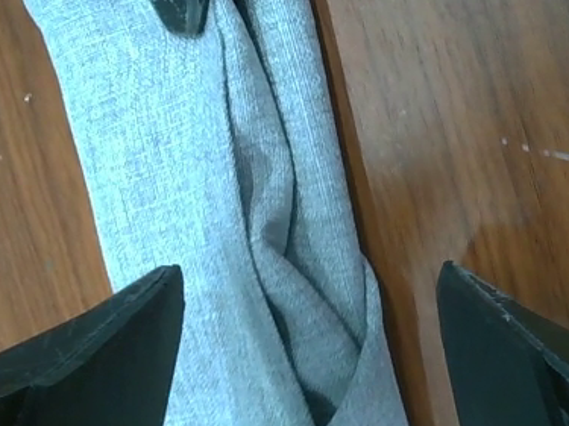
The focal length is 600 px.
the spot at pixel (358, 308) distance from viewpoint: 6 inches
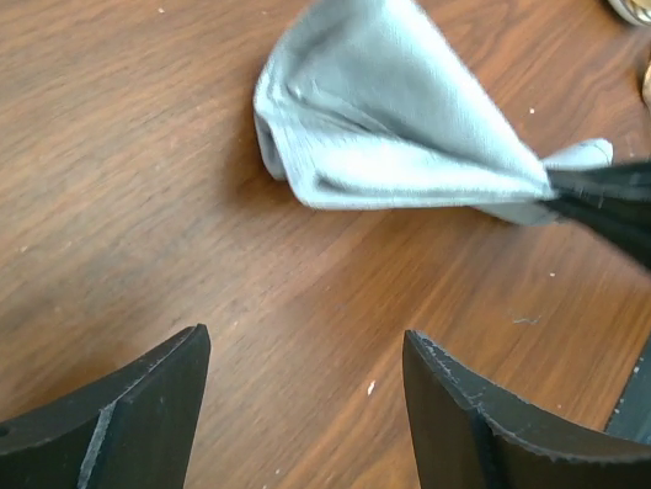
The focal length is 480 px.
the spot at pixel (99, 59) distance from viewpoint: 9 inches
